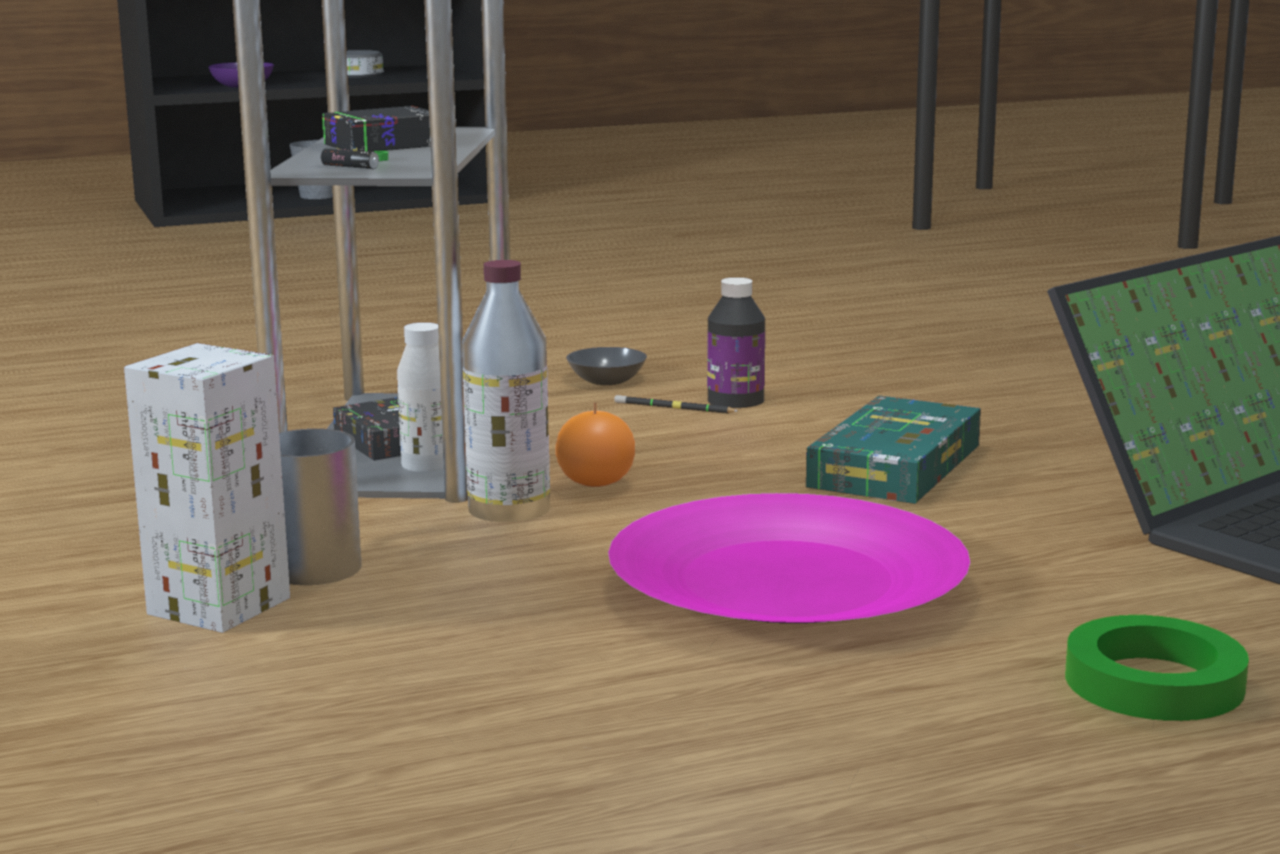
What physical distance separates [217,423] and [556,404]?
0.61 m

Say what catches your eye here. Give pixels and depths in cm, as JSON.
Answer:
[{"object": "plate", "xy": [789, 557], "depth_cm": 140.8}]

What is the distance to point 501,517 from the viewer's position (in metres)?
1.50

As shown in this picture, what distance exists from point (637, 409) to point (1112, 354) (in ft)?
1.67

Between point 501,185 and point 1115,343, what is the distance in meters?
0.61

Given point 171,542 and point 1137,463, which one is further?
point 1137,463

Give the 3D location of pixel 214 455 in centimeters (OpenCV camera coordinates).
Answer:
(-29.0, 1.9, 125.3)

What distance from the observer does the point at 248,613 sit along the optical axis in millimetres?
1307

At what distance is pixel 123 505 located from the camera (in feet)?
5.08

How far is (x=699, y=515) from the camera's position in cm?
145.9

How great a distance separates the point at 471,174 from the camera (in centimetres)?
302.3

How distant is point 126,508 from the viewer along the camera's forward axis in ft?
5.05

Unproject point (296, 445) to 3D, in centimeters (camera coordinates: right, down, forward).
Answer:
(-26.3, 1.4, 140.8)

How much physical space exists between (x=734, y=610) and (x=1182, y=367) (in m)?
0.47

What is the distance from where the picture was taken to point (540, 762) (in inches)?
43.17

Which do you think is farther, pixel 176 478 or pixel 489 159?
pixel 489 159

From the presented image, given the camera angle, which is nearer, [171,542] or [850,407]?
[171,542]

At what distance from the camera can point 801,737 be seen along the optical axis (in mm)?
1125
